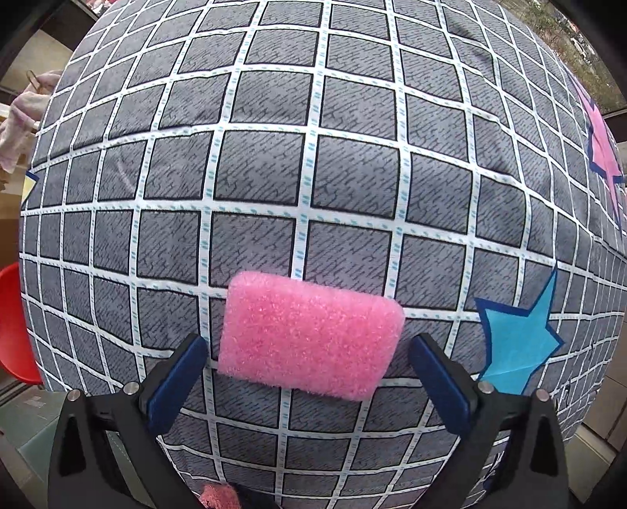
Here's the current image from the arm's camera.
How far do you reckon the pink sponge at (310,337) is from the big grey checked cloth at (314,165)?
91 millimetres.
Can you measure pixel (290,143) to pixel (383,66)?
88 millimetres.
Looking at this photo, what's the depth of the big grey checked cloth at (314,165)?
125 millimetres.
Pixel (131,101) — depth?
112 millimetres.
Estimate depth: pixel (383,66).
113 millimetres.
